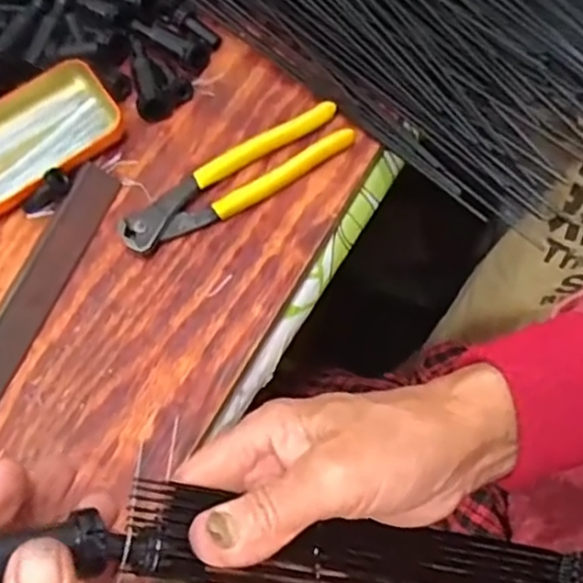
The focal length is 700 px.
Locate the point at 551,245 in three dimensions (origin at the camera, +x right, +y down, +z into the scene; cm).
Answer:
(24.6, -4.3, 65.6)

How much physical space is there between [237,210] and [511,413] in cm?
24.7

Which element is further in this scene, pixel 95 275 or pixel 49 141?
pixel 49 141

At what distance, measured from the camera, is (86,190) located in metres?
0.477

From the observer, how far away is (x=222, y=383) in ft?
1.407

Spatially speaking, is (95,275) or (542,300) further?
(542,300)

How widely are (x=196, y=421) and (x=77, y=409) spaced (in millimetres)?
75

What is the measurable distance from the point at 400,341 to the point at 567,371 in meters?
1.047

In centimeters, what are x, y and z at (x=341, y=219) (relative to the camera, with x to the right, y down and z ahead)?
(3.5, -4.9, 47.9)

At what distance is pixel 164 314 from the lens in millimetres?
446

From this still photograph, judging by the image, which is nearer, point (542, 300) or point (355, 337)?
point (542, 300)

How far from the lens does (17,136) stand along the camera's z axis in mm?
519

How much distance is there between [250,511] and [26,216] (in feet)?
1.032

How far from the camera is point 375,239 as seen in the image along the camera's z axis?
4.184ft

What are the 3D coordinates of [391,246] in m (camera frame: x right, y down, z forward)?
(0.184, -0.082, 1.276)

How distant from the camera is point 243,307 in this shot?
17.24 inches

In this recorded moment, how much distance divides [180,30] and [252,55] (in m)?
0.056

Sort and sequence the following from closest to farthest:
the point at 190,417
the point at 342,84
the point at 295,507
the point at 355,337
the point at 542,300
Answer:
the point at 295,507
the point at 190,417
the point at 342,84
the point at 542,300
the point at 355,337

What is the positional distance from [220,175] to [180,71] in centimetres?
9.7

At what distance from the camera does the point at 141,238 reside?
0.457 metres

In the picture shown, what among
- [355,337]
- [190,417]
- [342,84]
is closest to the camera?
[190,417]

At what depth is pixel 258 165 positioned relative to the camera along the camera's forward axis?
48.2cm

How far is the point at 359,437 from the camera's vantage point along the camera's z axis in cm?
25.9
